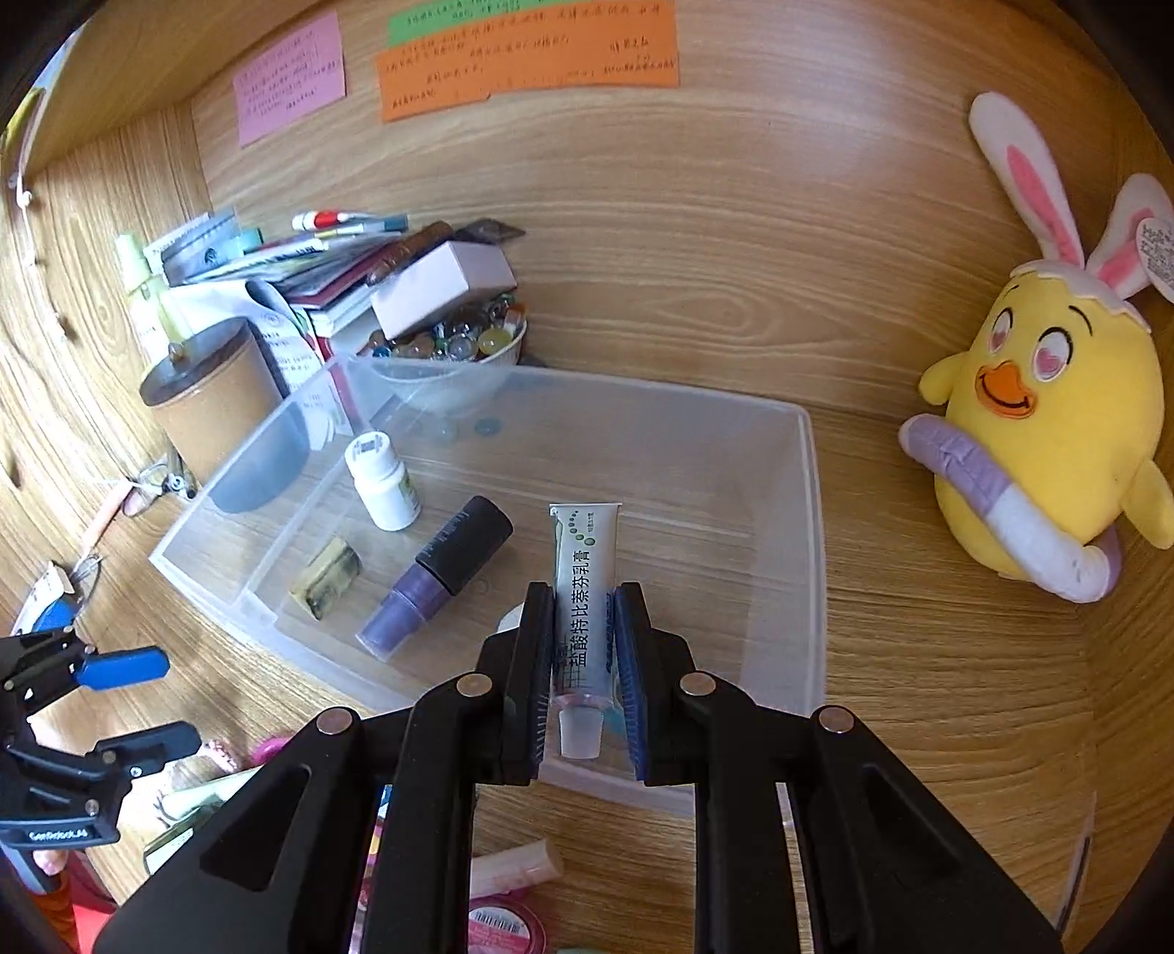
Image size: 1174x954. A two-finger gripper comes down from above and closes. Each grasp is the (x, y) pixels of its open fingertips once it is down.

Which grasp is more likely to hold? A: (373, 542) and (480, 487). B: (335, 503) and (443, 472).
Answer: B

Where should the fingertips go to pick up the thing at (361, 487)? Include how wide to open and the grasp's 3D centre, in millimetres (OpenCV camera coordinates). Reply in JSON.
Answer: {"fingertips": [[348, 513], [426, 470]], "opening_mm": 50, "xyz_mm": [-102, 2, 229]}

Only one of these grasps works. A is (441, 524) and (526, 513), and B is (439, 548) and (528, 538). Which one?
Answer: B

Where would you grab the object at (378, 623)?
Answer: [[412, 552], [499, 619]]

